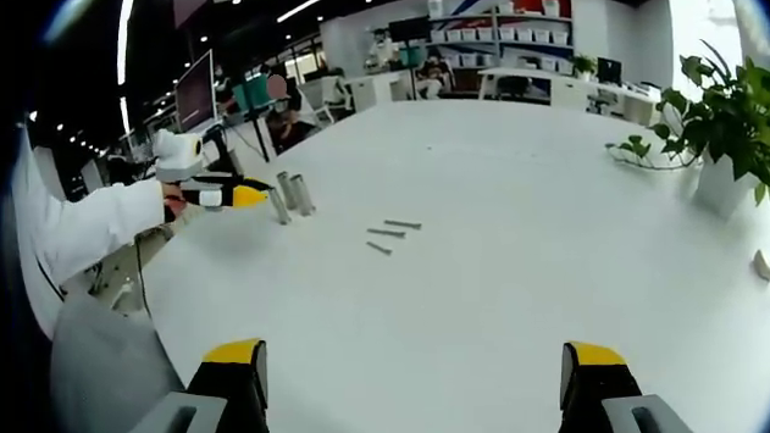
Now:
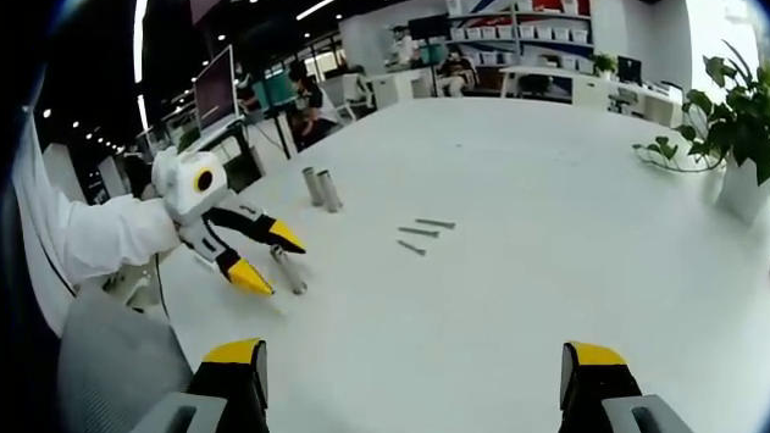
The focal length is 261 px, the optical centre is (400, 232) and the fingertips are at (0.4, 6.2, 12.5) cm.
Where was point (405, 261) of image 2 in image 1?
[375, 262]
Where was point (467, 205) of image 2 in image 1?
[441, 206]
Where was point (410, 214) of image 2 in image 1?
[381, 215]
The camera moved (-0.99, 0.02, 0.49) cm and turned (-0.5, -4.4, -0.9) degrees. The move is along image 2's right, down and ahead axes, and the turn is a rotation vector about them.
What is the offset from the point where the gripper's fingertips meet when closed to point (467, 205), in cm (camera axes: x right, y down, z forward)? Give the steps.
In image 1: (441, 206)
Lens distortion: small
With the camera's turn undone = (441, 206) rotated by (0.5, 4.4, 0.9) degrees = (462, 204)
Shift in x = 462 - 467 = -5 px, too small to triangulate
Depth by eye ≈ 34.2 cm
Right of the camera ≈ 9.1 cm
Down from the camera ≈ -3.7 cm
Offset = (right, down, depth) - fingertips = (9.1, -3.7, 34.2) - (0.4, 6.2, 12.5) = (8.7, -9.9, 21.7) cm
Between the fingers? no
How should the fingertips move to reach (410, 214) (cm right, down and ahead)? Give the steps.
In image 1: (381, 215)
Lens distortion: small
With the camera's turn undone = (381, 215) rotated by (0.5, 4.4, 0.9) degrees = (401, 213)
Shift in x = 401 - 410 = -9 px, too small to triangulate
Depth by eye ≈ 35.0 cm
Right of the camera = (x - centre x) · depth / focal length = (410 - 400) · 35.0 / 261 = 1.3 cm
Down from the camera = (y - centre y) · depth / focal length = (214 - 232) · 35.0 / 261 = -2.4 cm
Offset = (right, down, depth) - fingertips = (1.3, -2.4, 35.0) - (0.4, 6.2, 12.5) = (0.9, -8.6, 22.5) cm
Between the fingers? no
